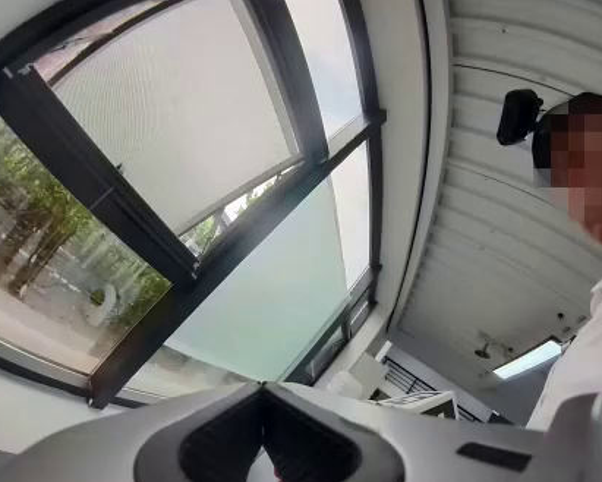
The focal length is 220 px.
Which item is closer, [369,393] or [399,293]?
[369,393]

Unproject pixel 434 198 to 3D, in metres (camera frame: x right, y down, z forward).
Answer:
(1.063, -0.357, 1.705)

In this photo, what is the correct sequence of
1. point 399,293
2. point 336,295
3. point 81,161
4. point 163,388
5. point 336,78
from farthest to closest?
1. point 399,293
2. point 336,295
3. point 336,78
4. point 163,388
5. point 81,161

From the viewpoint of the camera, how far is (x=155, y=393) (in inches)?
34.27

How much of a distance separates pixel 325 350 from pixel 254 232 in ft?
6.937

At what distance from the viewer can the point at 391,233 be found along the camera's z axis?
216.5 cm

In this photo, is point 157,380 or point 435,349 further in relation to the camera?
point 435,349

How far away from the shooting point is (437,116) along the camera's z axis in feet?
4.177

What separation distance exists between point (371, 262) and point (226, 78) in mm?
2299

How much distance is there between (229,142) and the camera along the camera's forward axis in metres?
0.896

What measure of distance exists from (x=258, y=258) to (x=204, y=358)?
663 millimetres

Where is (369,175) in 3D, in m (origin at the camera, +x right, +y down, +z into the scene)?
(0.542, -0.519, 1.743)

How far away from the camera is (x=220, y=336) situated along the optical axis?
3.612 feet

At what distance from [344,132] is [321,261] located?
86.5 centimetres

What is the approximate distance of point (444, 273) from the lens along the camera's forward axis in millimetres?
2340

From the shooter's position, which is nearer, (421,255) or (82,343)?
(82,343)

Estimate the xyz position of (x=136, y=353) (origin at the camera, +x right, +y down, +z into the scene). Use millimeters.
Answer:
(-595, 404, 600)

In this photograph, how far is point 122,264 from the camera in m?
0.671

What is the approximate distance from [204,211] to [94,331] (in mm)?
729

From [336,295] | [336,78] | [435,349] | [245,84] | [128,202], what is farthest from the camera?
[435,349]

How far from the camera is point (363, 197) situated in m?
1.865

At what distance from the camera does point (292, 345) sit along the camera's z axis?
5.947 ft

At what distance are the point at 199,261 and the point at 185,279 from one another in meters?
0.087
